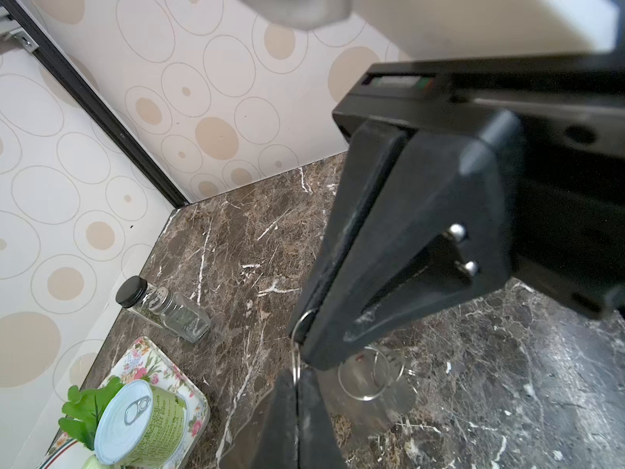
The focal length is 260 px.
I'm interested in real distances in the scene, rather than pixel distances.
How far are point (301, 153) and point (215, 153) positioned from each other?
221 mm

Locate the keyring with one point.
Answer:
(297, 357)

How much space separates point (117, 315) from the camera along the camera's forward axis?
49.8 cm

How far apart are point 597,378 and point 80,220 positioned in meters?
0.764

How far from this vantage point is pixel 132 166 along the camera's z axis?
2.079 ft

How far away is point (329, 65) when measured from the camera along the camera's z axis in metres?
0.506

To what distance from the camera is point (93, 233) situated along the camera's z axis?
0.520 metres

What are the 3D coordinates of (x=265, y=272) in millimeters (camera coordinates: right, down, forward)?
(-78, 59, 422)

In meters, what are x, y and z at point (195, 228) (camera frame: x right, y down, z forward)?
(-0.274, -0.013, 0.589)

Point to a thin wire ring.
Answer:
(302,322)

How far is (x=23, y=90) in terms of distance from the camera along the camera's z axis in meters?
0.447

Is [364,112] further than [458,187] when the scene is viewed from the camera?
Yes

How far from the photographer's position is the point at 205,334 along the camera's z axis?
390mm

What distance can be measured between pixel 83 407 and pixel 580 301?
1.382ft

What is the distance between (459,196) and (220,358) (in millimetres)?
372

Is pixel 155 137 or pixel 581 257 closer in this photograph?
pixel 581 257

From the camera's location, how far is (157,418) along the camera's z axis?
276 millimetres

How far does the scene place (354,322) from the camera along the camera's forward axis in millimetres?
101

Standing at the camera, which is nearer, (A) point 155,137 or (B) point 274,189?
(B) point 274,189
